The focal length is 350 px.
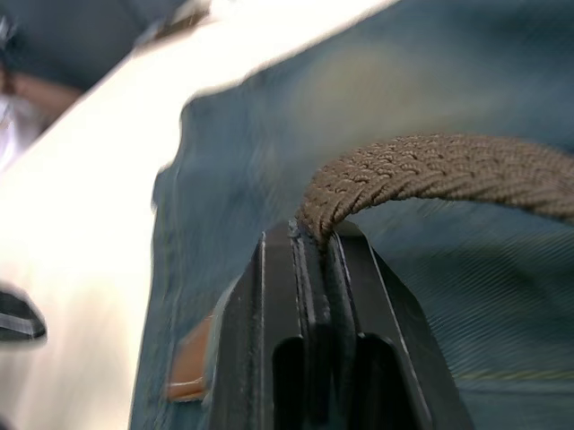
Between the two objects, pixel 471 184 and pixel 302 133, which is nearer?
pixel 471 184

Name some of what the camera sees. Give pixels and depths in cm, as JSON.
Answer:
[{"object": "braided belt", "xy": [430, 171], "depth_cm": 7.1}]

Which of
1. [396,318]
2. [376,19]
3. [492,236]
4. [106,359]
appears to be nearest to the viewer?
[396,318]

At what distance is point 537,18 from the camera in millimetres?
167

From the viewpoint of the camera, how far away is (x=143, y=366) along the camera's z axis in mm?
158

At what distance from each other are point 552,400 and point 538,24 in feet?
0.549

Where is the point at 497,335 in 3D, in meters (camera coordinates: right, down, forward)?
(0.059, 0.034, 0.096)

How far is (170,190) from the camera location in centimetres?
23.5

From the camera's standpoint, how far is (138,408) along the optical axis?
145 millimetres

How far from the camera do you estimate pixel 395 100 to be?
19.4cm

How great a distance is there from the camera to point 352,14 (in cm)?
29.9

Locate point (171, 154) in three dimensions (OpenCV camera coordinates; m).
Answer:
(-0.097, -0.048, 0.301)

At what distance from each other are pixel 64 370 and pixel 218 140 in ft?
0.564

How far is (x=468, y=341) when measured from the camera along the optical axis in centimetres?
9.8

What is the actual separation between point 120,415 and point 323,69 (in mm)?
246

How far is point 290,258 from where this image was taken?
0.233 feet

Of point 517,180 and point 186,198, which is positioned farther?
point 186,198

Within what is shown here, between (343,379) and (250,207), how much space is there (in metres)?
0.134
